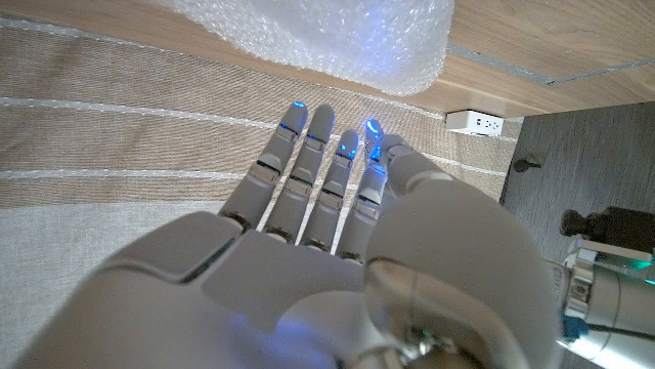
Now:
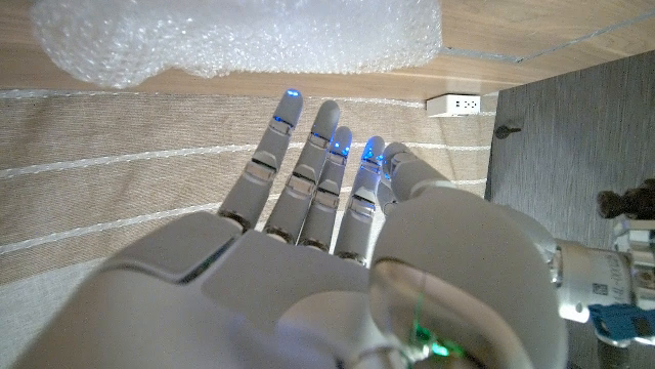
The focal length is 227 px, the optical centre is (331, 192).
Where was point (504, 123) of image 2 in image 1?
[524, 156]
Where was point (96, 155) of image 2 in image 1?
[114, 102]
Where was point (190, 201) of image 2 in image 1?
[196, 166]
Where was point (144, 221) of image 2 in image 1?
[149, 176]
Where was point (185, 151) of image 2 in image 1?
[199, 116]
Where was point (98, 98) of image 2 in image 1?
[125, 48]
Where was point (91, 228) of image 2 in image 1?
[97, 172]
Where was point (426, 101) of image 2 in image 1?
[446, 114]
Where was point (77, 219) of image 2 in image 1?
[85, 161]
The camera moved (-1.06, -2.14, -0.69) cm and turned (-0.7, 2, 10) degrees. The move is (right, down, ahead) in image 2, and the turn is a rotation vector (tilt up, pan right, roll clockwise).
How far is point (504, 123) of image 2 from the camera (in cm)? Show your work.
Same point in image 1: (524, 156)
Lens distortion: small
Without the rotation = (524, 156) rotated by (0.7, -2, -10) degrees = (502, 123)
Shift in x = 502 - 504 = -2 px, too small to triangulate
Depth: about 165.9 cm
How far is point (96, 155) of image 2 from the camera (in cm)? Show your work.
Same point in image 1: (114, 102)
Lens distortion: small, but non-square pixels can throw off triangulation
Depth: about 39.0 cm
